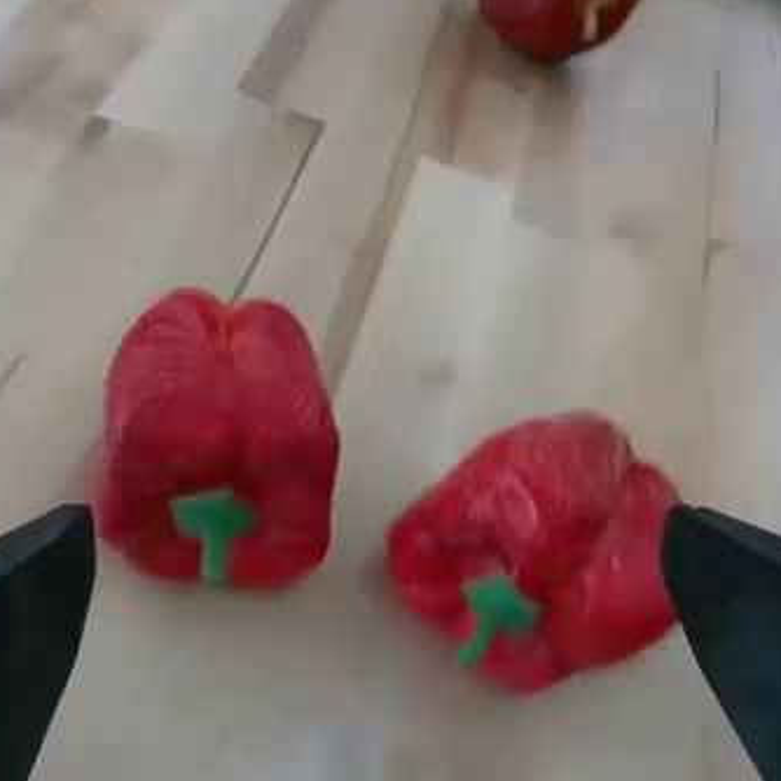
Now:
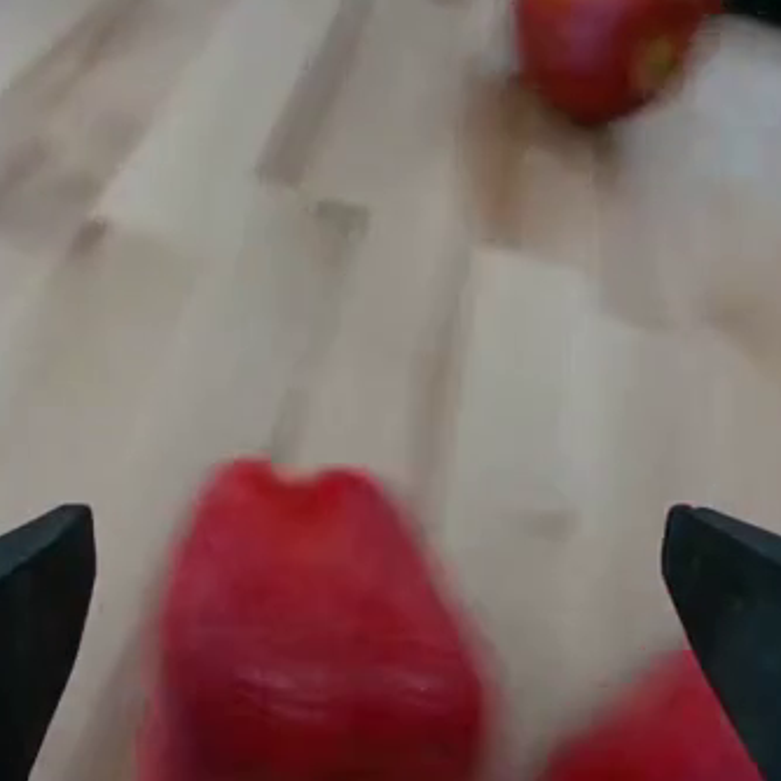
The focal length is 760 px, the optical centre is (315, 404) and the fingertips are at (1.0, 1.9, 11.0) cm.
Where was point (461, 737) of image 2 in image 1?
[310, 462]
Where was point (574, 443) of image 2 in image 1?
[472, 322]
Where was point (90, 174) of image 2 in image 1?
[98, 78]
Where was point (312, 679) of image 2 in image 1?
[214, 418]
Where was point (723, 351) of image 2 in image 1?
[623, 264]
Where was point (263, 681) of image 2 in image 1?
[178, 417]
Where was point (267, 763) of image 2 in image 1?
[175, 467]
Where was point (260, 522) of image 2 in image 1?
[194, 325]
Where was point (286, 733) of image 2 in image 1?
[190, 449]
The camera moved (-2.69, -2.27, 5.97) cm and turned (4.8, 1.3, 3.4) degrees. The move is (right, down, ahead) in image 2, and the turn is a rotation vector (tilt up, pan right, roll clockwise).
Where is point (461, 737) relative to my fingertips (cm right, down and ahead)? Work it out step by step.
Same point in image 1: (310, 462)
Lens distortion: small
Without the rotation = (310, 462) rotated by (-4.8, -1.3, -3.4) degrees = (298, 527)
Shift in y = 527 − 737 = -210 px
Pixels from centre = 527 − 404 = 123 px
Depth = (focal length × move down − pixels from centre × move ahead) ÷ shift = (760 × (-2.27) − 123 × 5.97) ÷ (-210) = (-1725.2 − 734.31) ÷ (-210) = -2459.51 ÷ (-210) = 11.7 cm
Right of the camera = (x − centre x) × depth ÷ focal length = (461 − 315) × 11.7 ÷ 760 = 2.2 cm
Down from the camera = (y − centre y) × depth ÷ focal length = (737 − 404) × 11.7 ÷ 760 = 5.1 cm
Offset = (right, down, depth) − fingertips = (2.2, 5.1, 11.7) − (1.0, 1.9, 11.0) = (1.2, 3.2, 0.7) cm
Between the fingers? no
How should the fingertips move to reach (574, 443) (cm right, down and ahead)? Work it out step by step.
Same point in image 1: (472, 322)
Lens distortion: small
Without the rotation = (472, 322) rotated by (-4.8, -1.3, -3.4) degrees = (450, 378)
Shift in x = 450 − 574 = -124 px
Pixels from centre = 450 − 315 = 135 px
Depth = (focal length × move right − pixels from centre × move ahead) ÷ shift = (760 × (-2.69) − 135 × 5.97) ÷ (-124) = (-2044.4 − 805.95) ÷ (-124) = -2850.35 ÷ (-124) = 23.0 cm
Right of the camera = (x − centre x) × depth ÷ focal length = (574 − 315) × 23.0 ÷ 760 = 7.8 cm
Down from the camera = (y − centre y) × depth ÷ focal length = (443 − 404) × 23.0 ÷ 760 = 1.2 cm
Offset = (right, down, depth) − fingertips = (7.8, 1.2, 23.0) − (1.0, 1.9, 11.0) = (6.8, -0.7, 12.0) cm
Between the fingers? no
